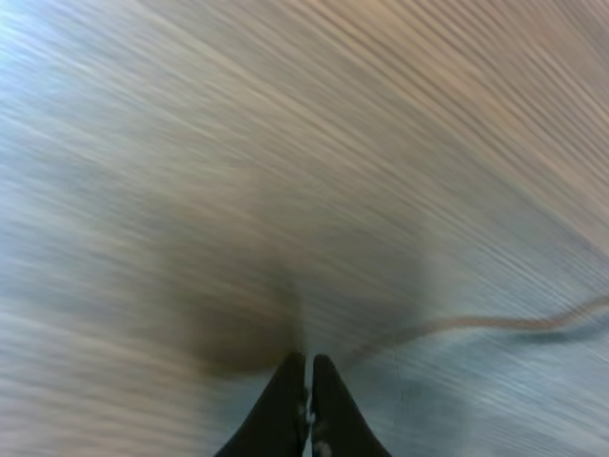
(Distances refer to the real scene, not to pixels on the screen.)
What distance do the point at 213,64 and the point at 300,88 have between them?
0.020 meters

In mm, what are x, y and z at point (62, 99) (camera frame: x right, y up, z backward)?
(-48, 25, -82)

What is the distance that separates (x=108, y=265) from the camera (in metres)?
0.088

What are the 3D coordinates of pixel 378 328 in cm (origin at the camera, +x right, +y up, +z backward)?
(2.0, -2.7, -11.3)

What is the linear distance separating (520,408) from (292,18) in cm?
13.9

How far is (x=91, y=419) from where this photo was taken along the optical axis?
90mm

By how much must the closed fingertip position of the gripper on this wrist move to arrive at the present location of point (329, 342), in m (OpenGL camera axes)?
(0.005, 0.004, -0.013)

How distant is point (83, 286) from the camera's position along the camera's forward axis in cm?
8.7

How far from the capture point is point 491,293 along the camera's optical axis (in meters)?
0.126

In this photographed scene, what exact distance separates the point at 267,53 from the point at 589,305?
13.7 cm

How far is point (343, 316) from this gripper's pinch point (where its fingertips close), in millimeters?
20

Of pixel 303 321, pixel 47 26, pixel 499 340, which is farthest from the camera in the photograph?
pixel 499 340

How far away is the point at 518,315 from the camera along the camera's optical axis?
0.429ft

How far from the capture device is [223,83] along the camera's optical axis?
92mm

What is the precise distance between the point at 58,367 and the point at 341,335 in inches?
2.58

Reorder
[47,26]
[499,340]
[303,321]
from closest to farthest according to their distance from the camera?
[47,26] < [303,321] < [499,340]

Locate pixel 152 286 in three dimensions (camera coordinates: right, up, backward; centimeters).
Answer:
(-3.3, -1.3, -9.1)

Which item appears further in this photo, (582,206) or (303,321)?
(582,206)

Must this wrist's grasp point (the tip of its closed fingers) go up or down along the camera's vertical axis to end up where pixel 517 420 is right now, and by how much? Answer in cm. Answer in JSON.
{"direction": "down", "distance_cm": 3.1}

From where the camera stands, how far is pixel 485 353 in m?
0.127

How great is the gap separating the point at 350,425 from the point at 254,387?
0.046 m

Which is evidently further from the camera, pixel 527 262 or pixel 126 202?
pixel 527 262

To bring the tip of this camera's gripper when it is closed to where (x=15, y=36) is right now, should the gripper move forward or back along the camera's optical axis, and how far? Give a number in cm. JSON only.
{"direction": "back", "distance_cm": 1.7}

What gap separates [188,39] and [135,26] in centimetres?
1.1

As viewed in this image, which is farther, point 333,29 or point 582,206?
point 582,206

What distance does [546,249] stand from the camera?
0.432 feet

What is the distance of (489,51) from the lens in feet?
0.379
